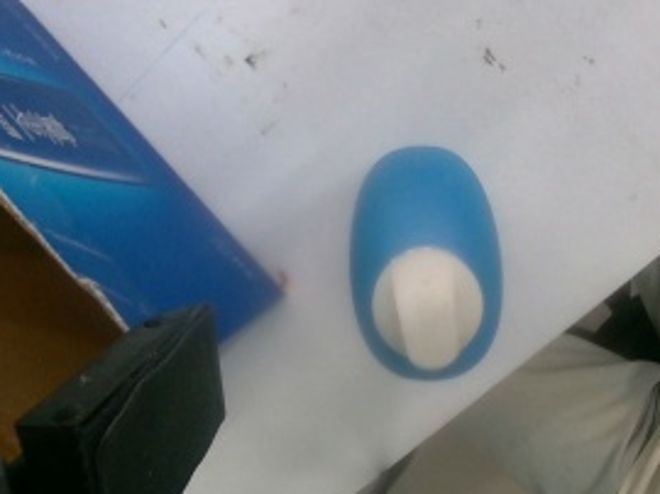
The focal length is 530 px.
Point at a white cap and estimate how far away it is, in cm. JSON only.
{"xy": [429, 302], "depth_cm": 14.9}
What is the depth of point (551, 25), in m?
0.314
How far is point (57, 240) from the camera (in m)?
0.188
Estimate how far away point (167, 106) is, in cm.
33.2
